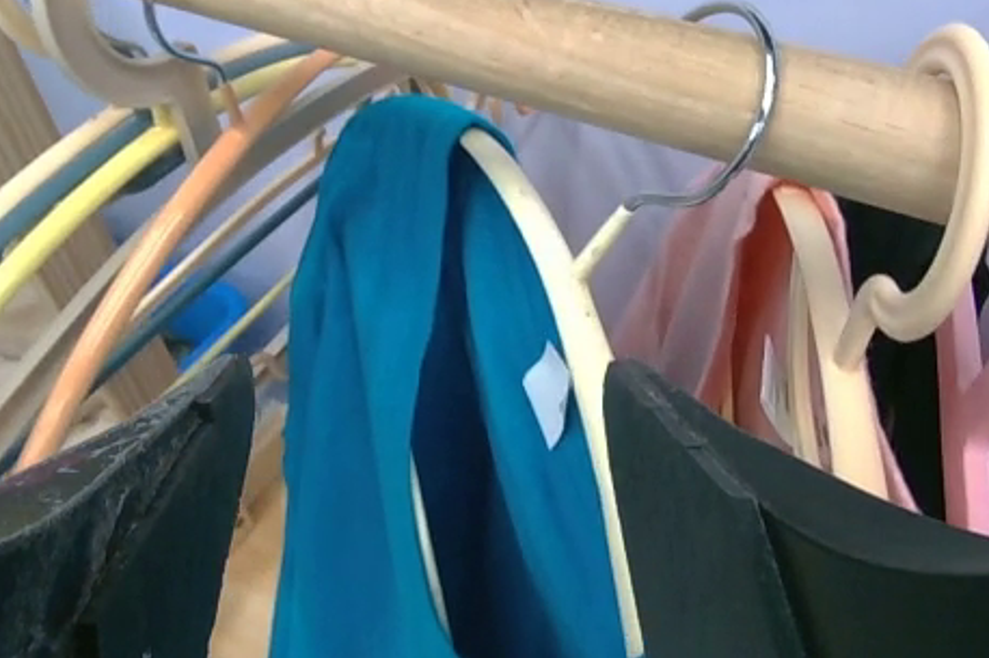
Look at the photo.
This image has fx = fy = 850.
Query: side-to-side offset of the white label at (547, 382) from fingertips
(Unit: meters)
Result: 0.03 meters to the right
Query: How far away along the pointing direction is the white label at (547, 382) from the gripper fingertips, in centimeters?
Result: 5 centimeters
